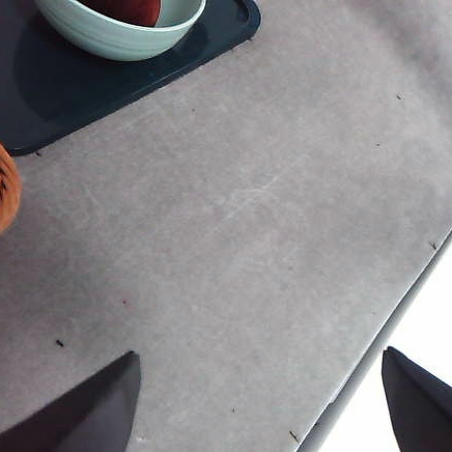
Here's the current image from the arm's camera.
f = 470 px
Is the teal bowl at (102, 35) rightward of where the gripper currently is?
No.
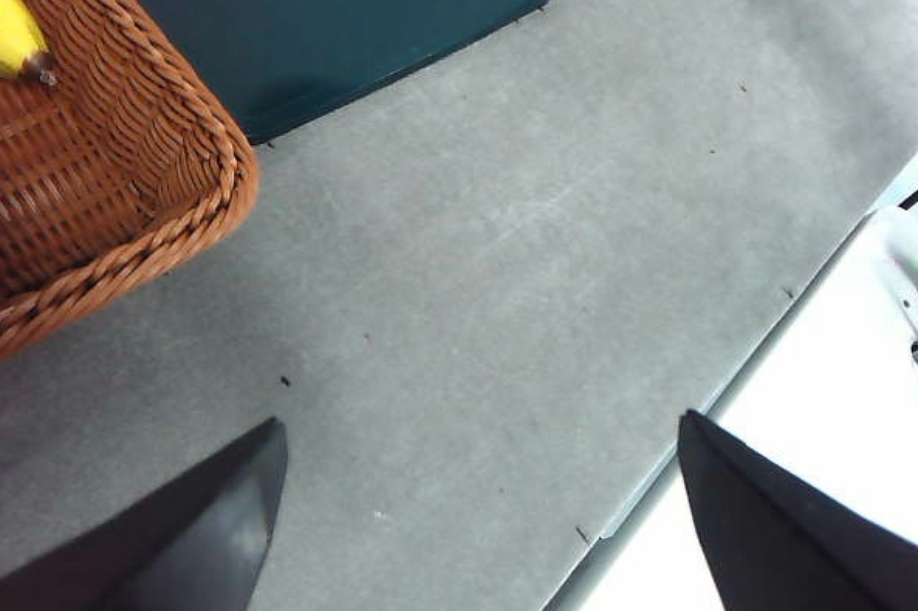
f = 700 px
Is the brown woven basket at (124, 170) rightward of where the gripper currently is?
No.
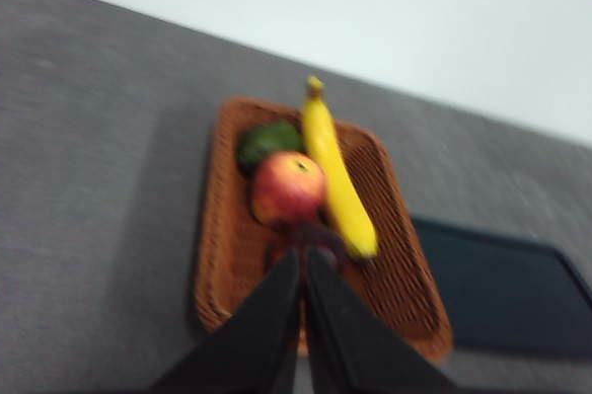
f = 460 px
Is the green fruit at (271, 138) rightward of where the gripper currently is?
No.
